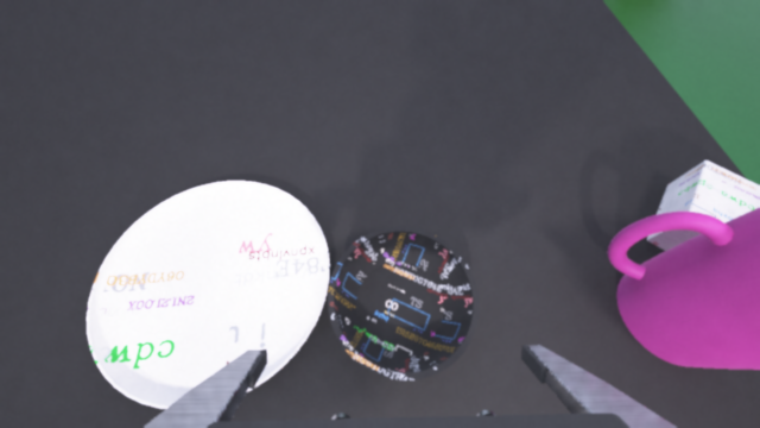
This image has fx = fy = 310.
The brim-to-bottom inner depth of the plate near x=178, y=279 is 9 mm.
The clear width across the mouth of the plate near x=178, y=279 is 151 mm.
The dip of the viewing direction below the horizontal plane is 61 degrees.
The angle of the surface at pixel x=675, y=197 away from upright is 0 degrees.
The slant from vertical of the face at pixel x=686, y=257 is 2 degrees.
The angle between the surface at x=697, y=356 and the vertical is 4 degrees.
